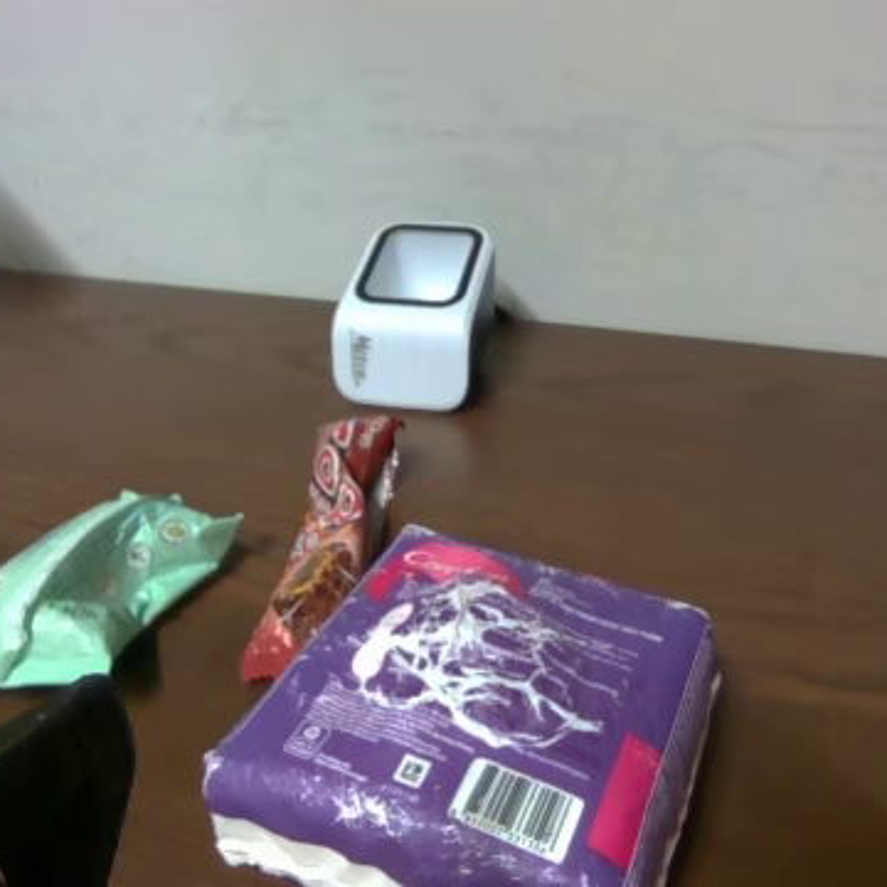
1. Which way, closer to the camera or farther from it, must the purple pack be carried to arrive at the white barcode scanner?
Farther.
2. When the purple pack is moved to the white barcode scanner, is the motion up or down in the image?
Up.
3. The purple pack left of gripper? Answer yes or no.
Yes.
